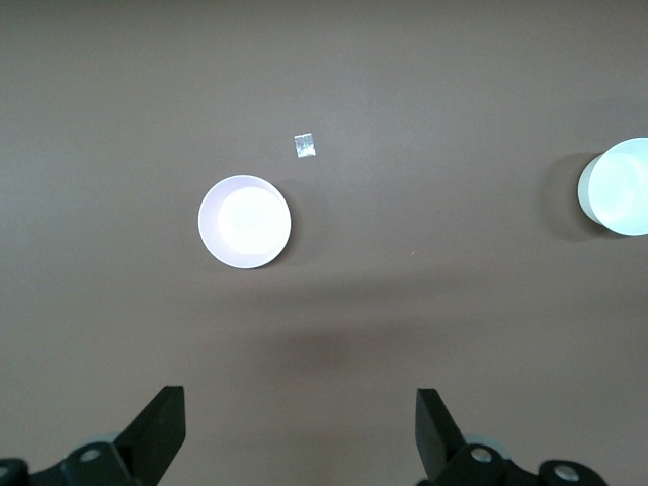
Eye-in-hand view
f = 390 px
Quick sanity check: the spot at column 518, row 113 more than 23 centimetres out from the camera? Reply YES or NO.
YES.

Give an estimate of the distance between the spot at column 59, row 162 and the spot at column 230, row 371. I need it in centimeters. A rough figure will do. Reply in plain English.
38 centimetres or so.

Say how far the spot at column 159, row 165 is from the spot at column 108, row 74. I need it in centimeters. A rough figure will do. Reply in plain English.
My estimate is 14 centimetres.

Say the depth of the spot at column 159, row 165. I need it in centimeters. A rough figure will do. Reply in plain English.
Depth: 53 centimetres.

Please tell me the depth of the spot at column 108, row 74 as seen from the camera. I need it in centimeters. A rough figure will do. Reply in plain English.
52 centimetres.

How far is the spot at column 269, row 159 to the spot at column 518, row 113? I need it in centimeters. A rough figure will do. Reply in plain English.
Approximately 33 centimetres.

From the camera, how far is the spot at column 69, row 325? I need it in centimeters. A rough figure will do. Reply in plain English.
57 centimetres, roughly.

